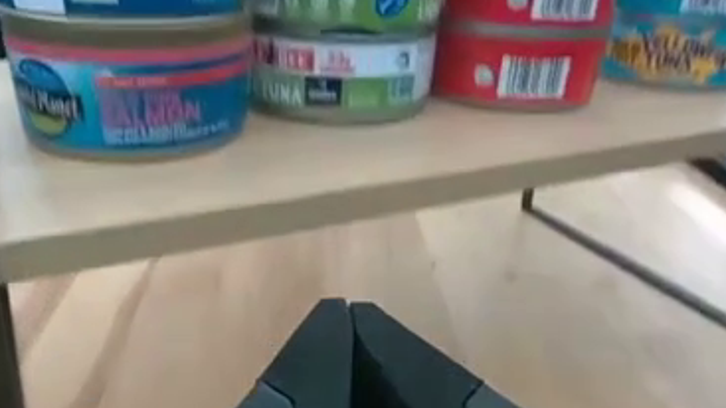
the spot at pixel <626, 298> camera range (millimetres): 433
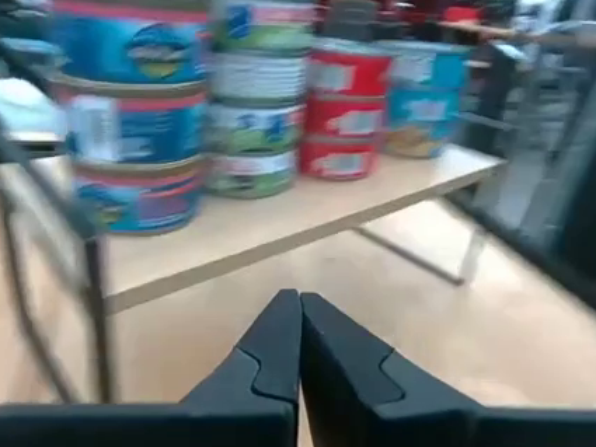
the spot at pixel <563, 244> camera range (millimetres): 1560
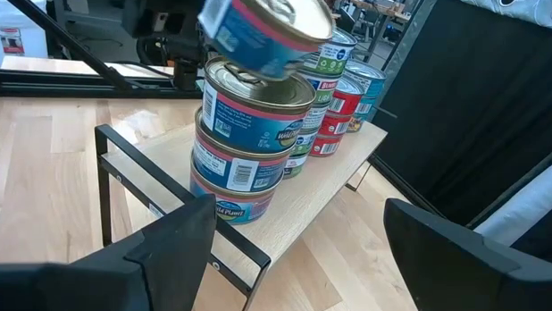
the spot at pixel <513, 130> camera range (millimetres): 1186
